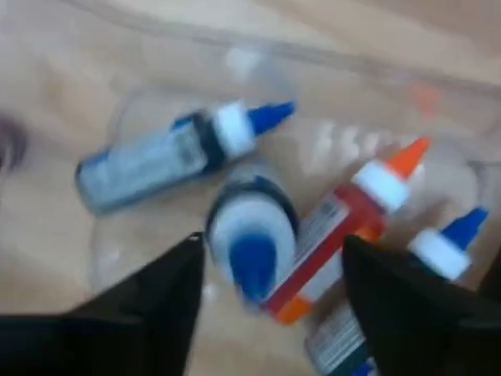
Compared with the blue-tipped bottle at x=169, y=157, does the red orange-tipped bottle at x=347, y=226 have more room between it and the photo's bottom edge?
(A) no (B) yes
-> A
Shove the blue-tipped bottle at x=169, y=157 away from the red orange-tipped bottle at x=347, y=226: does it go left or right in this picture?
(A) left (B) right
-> A
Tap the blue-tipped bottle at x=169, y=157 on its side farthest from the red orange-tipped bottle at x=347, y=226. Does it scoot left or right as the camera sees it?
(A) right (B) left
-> A
